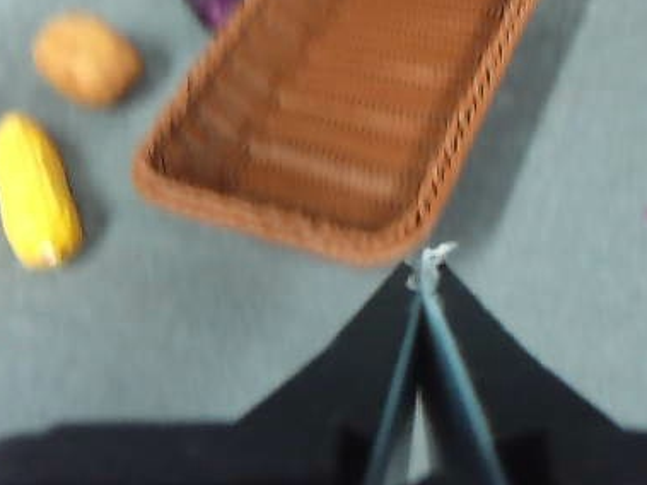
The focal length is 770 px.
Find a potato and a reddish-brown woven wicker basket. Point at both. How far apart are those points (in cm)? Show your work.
Potato: at (82, 55), depth ~ 53.1 cm
Reddish-brown woven wicker basket: at (318, 132), depth ~ 50.6 cm
Gap across the image ~ 17.3 cm
Depth gap = 53.1 - 50.6 = 2.5 cm
Total distance = sqrt(gap across the image**2 + depth gap**2) = sqrt(17.3**2 + 2.5**2) = 17.5 cm
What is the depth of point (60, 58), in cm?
53.4
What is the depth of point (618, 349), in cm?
39.8
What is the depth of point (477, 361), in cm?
9.3
